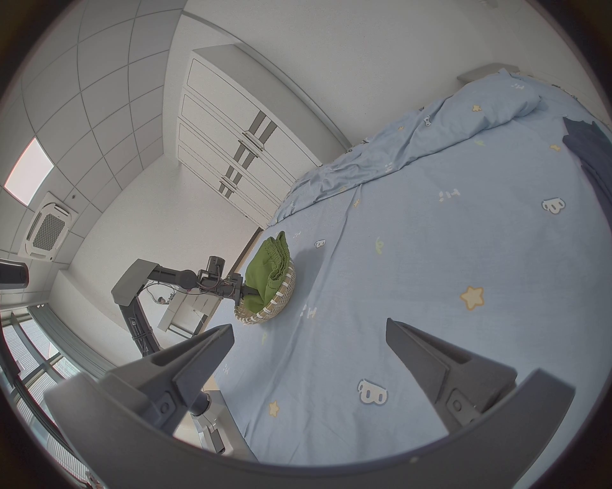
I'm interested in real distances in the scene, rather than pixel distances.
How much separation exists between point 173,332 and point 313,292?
348.1cm

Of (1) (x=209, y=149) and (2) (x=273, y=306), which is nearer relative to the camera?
(2) (x=273, y=306)

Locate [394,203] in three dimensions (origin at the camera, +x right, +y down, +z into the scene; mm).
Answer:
(245, -115, 413)

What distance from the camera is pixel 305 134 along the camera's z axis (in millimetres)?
1190

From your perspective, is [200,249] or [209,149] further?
[200,249]

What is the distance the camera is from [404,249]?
12.09 inches

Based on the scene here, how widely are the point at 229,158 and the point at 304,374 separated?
6.322 feet

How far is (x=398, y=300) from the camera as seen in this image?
0.255m

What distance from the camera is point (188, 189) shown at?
2838mm

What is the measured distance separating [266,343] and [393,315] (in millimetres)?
361

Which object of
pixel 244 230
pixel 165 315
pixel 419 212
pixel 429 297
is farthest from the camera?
pixel 244 230

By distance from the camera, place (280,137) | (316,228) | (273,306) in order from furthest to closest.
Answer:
(280,137) → (316,228) → (273,306)

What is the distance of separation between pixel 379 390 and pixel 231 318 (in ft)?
2.362

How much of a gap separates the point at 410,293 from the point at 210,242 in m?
3.435

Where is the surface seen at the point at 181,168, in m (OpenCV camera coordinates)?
(-2.602, -1.614, 2.788)

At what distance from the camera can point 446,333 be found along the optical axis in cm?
16.7

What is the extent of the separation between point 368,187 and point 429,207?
286 millimetres

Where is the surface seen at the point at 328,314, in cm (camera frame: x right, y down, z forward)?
(5.2, 15.3, 34.7)

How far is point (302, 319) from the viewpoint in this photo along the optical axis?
394mm

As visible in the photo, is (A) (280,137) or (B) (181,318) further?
(B) (181,318)

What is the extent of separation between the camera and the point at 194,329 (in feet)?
8.614

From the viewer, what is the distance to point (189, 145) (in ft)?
5.081

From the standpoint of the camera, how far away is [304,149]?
1.194 metres
